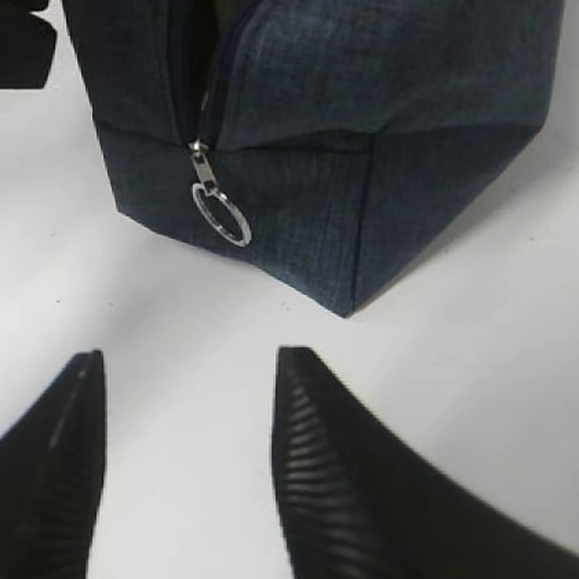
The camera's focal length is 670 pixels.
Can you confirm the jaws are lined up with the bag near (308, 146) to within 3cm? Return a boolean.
false
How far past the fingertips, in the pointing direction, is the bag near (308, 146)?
Looking down the gripper's axis, the fingertips are behind the bag near (308, 146) by 11.2cm.
